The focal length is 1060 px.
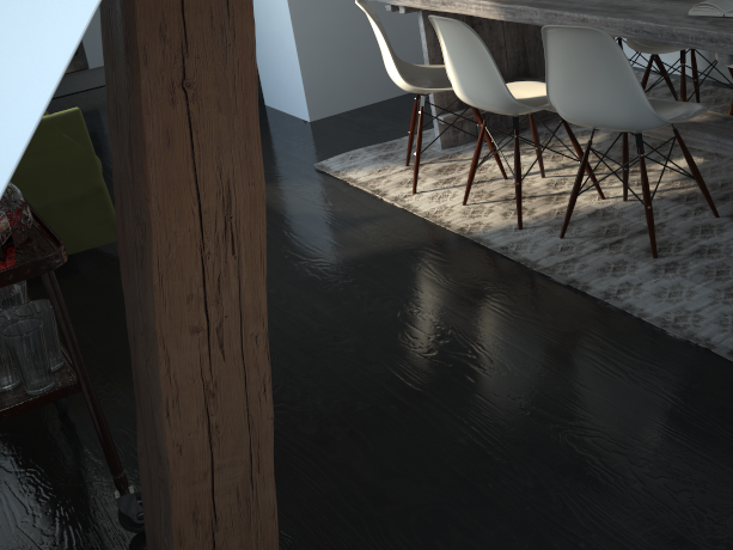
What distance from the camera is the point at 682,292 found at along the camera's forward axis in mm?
3198

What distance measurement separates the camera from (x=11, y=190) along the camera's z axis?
8.21ft

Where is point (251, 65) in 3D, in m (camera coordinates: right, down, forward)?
(-0.14, -0.26, 1.30)

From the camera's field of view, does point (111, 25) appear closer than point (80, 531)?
Yes

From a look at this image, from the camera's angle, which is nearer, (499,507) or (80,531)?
(499,507)

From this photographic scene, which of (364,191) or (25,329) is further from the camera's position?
(364,191)

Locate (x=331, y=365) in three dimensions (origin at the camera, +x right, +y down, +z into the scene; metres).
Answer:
(-0.10, 0.26, 3.17)

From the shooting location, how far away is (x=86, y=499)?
2.74 metres

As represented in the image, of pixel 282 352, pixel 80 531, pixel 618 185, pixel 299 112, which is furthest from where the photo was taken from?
pixel 299 112

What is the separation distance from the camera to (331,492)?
8.49 ft

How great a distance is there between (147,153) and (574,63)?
2.30 m

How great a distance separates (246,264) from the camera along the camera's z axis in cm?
138

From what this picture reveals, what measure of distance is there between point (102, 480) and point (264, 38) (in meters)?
3.61

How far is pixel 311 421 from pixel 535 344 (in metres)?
0.68

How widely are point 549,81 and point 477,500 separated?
5.23ft

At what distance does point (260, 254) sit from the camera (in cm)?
138

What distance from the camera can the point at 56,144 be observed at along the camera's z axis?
410cm

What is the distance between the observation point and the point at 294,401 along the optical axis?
3012mm

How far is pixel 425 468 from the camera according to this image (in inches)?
103

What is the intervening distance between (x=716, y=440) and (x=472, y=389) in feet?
2.22

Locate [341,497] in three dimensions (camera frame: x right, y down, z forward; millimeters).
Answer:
(-58, 525, 2557)

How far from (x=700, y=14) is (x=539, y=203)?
3.69 ft

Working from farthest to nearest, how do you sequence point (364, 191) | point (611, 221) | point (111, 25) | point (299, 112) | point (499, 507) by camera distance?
point (299, 112), point (364, 191), point (611, 221), point (499, 507), point (111, 25)
